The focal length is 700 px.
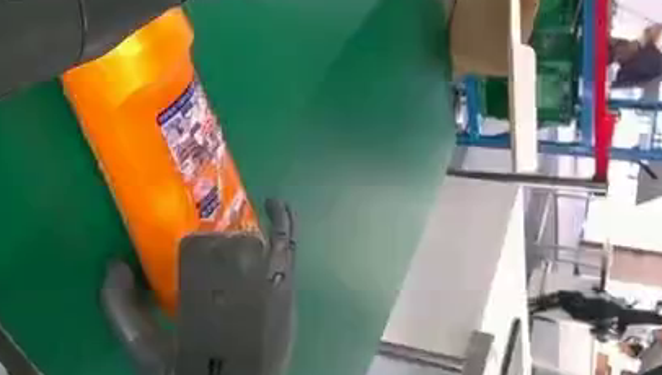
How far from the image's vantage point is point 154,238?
41.0 cm

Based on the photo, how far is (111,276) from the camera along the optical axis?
440mm

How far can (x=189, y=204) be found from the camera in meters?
0.403

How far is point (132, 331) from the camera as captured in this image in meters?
0.427

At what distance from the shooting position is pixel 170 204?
397 millimetres

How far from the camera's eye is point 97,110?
0.364m

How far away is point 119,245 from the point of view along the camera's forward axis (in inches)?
18.02
